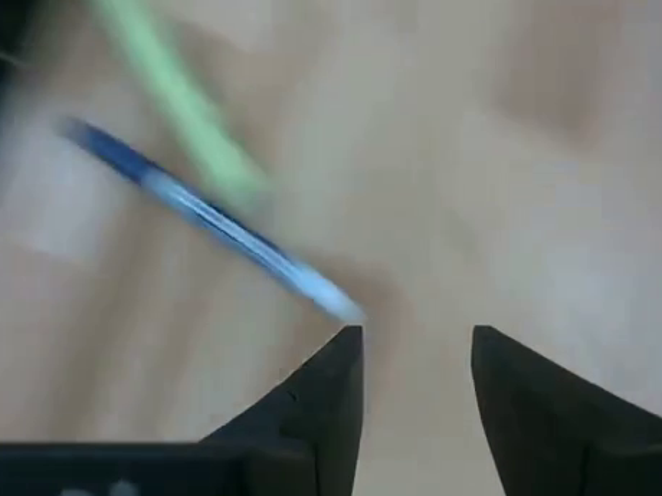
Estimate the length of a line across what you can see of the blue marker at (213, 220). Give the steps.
Physical size ~ 14.7 cm
Edges: (67, 123), (362, 319)
Apparent size = sqrt((362 - 67)**2 + (319 - 123)**2) = 354 px
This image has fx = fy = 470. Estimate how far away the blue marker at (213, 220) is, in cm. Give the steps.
Distance from the camera = focal length * physical size / apparent size = 470 * 14.7 / 354 = 19.5 cm
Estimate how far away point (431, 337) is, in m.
0.178
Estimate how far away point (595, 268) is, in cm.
17.7
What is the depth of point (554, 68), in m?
0.183
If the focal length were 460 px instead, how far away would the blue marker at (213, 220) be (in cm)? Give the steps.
Distance from the camera = focal length * physical size / apparent size = 460 * 14.7 / 354 = 19.1 cm
